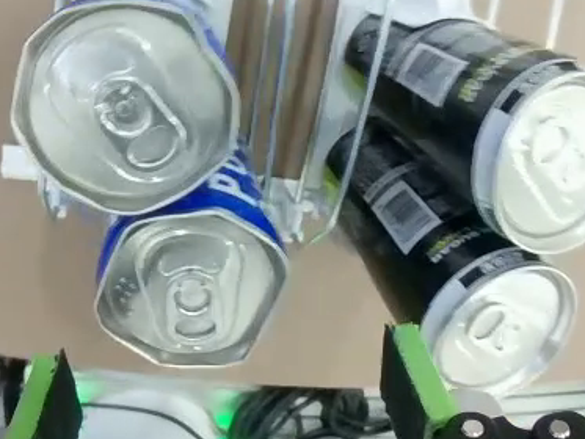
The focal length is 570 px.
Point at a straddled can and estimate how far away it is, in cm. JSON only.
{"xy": [491, 306], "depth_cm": 15.3}
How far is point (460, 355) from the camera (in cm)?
16.0
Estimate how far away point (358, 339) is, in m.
0.341
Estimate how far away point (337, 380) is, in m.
0.354
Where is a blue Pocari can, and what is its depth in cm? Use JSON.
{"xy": [192, 273], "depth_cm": 14.4}
